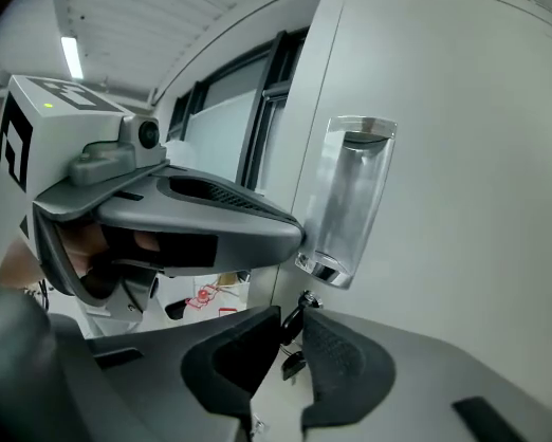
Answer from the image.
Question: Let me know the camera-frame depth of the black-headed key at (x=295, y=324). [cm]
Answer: 9.8 cm.

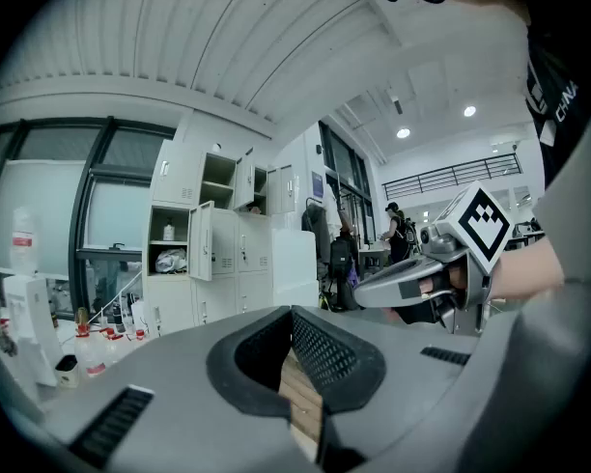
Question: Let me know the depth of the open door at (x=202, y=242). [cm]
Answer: 72.6 cm.

